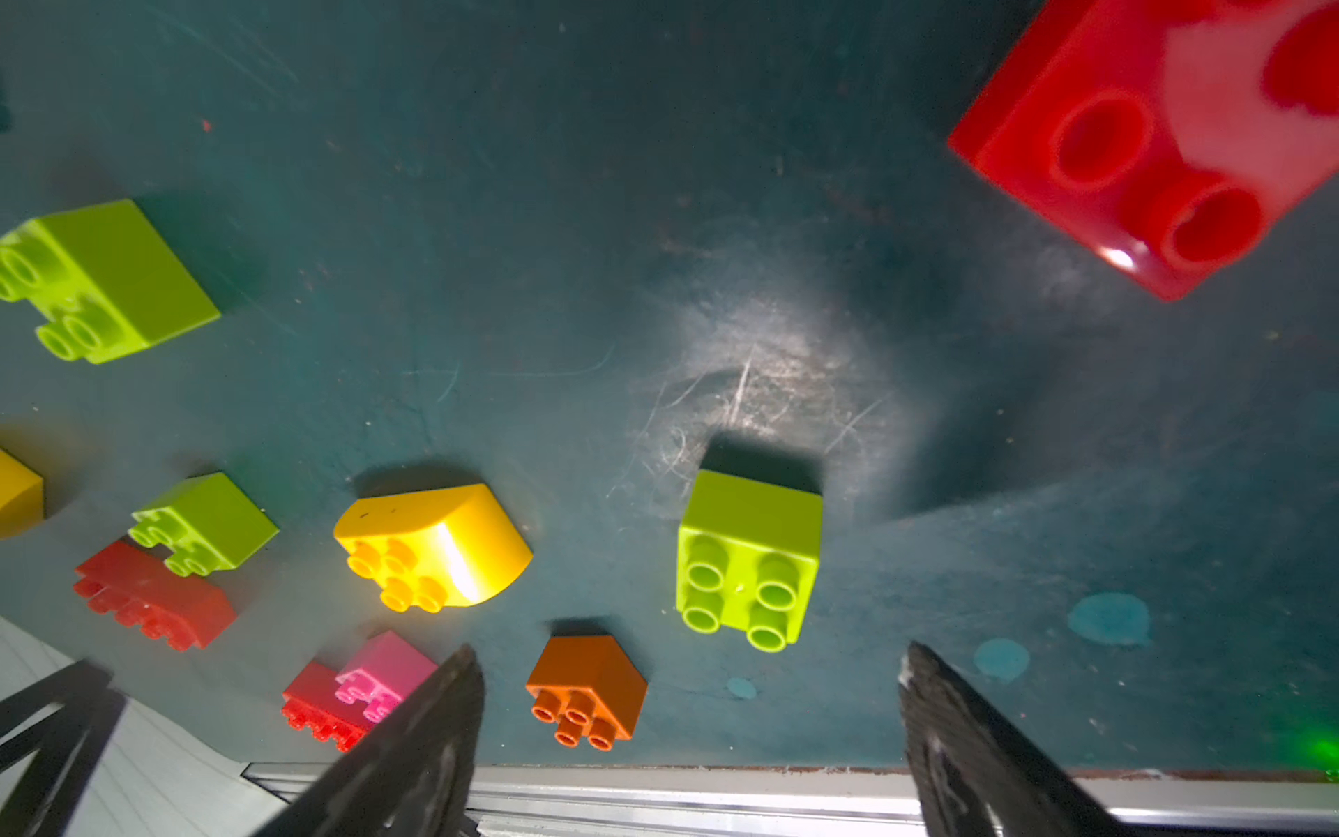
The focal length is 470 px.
Operator: To grasp the lime green brick seen at column 750, row 530, what opening width is needed? Use inches. Format: JSON
Robot: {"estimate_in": 1.2}
